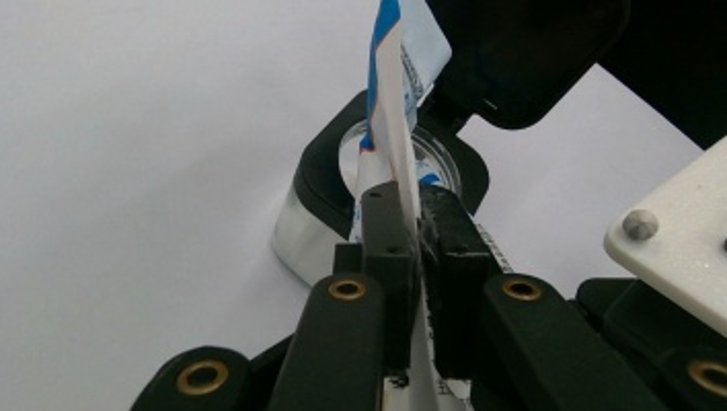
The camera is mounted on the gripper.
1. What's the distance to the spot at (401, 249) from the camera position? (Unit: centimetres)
Approximately 8.4 cm.
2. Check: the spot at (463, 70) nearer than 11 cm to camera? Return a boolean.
false
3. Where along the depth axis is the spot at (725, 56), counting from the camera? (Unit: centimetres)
It's about 60.6 cm away.
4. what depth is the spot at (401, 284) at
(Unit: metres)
0.082 m from the camera.
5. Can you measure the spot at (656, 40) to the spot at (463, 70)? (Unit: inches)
Best guess: 23.9 in.
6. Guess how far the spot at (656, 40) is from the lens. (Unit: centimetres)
The camera is 64.7 cm from the spot at (656, 40).
